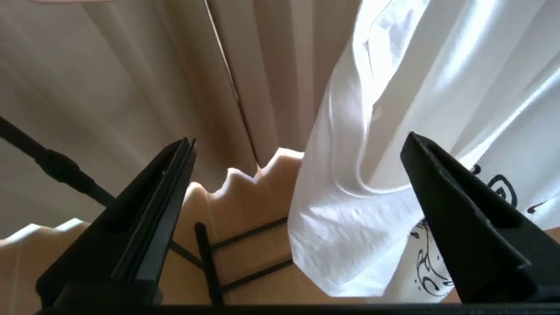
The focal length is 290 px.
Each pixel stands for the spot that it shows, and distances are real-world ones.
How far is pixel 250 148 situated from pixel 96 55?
607 millimetres

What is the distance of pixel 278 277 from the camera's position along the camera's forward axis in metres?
1.069

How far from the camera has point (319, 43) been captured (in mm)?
836

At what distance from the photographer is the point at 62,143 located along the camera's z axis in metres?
0.802

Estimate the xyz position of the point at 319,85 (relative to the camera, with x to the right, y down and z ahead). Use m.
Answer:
(0.147, -0.242, 0.971)

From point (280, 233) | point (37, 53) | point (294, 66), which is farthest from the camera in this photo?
point (280, 233)

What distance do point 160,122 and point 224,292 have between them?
2.175 feet

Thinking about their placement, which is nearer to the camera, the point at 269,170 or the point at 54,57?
the point at 54,57

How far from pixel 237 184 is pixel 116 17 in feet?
2.740

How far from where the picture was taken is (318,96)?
3.327 feet

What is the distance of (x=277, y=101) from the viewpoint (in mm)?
978

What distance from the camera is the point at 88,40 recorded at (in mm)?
632

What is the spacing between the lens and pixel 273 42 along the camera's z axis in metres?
0.791

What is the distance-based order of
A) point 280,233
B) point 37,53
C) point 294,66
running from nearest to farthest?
point 37,53 < point 294,66 < point 280,233

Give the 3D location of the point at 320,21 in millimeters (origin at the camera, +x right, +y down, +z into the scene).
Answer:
(121, -370, 778)

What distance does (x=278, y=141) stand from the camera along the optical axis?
3.782ft

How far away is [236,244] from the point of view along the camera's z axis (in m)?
1.160

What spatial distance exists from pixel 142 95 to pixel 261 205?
671mm

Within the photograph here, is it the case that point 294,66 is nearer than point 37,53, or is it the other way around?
point 37,53

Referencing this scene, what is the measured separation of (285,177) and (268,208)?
172mm

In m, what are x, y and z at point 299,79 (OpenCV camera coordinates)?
(0.074, -0.250, 0.924)

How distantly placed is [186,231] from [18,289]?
26.09 inches
